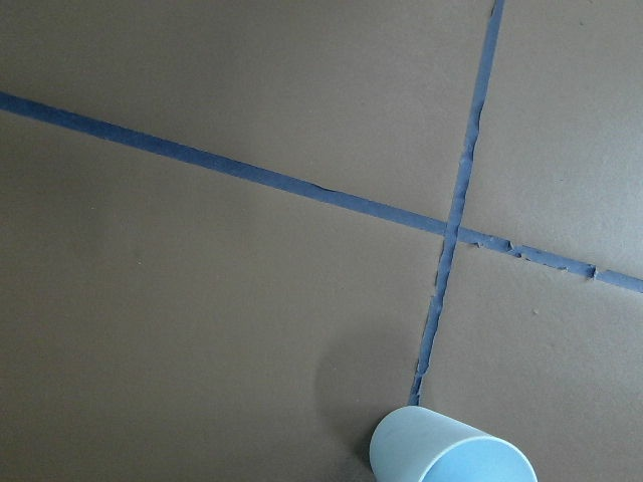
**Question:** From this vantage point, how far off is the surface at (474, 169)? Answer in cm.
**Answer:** 33.7 centimeters

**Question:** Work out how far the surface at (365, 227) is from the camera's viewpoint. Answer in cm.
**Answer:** 31.6 centimeters

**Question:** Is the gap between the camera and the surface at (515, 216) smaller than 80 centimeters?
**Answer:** yep

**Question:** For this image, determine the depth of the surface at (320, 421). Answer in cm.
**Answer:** 30.7 centimeters

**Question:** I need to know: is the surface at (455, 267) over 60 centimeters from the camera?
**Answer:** nope

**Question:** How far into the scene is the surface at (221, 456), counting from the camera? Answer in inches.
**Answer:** 11.5 inches

